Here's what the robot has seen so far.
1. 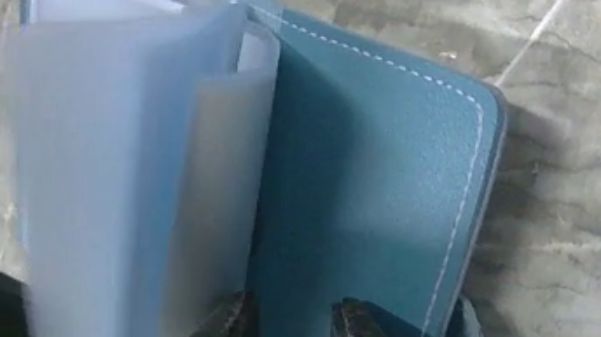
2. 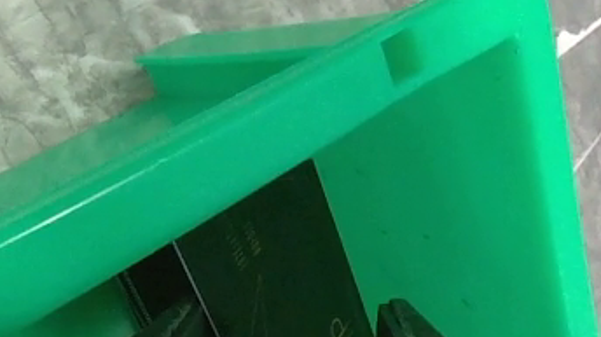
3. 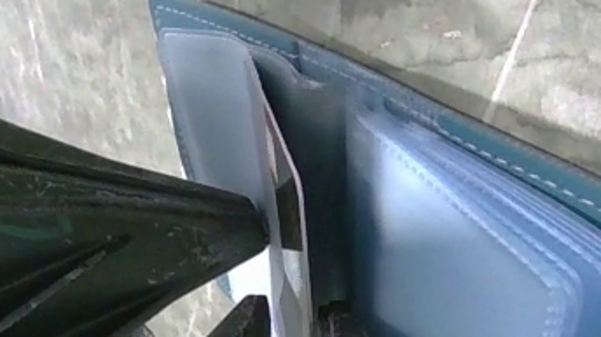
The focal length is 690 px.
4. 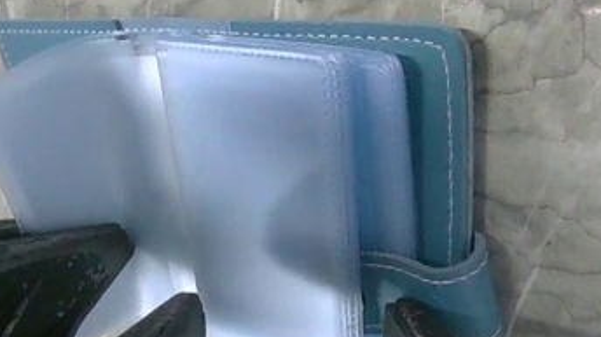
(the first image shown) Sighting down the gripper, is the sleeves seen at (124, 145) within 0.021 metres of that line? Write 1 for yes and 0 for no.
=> 0
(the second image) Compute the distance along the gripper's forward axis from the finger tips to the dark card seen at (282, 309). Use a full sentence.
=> For the fingertips to be even with the dark card seen at (282, 309), the arm must advance 0.009 metres.
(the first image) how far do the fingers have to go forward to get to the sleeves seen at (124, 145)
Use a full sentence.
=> Projected onto the approach axis, the distance from the fingertips to the sleeves seen at (124, 145) comes to 0.005 metres.
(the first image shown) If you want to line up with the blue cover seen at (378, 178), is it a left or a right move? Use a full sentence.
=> To line up with the blue cover seen at (378, 178), the gripper must shift right.
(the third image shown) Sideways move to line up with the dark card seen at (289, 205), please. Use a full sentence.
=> Seen from the wrist camera, the dark card seen at (289, 205) is offset from the fingertips by 0.003 metres to the left.
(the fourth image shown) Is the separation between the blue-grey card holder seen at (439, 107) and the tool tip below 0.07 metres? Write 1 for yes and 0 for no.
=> 1
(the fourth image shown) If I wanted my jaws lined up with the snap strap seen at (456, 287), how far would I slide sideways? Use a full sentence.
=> The side-to-side move that centers the gripper on the snap strap seen at (456, 287) is 0.030 metres to the right.
